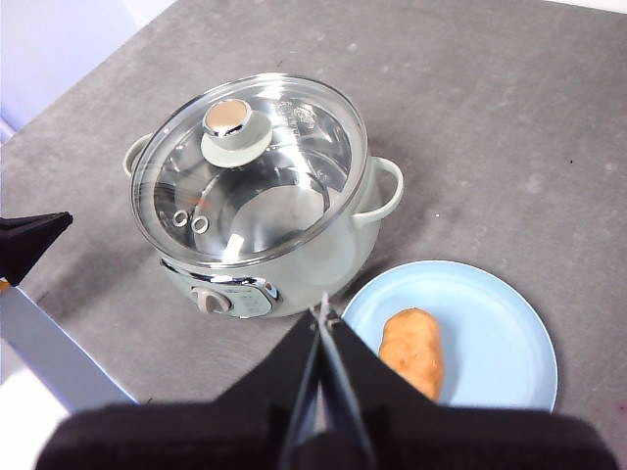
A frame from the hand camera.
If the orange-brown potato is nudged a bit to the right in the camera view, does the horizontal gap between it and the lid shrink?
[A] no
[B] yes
A
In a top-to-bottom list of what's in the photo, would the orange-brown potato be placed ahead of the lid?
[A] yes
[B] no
B
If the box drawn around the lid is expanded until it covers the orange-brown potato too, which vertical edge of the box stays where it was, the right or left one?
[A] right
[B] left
B
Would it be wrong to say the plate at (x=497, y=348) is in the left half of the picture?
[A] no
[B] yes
B
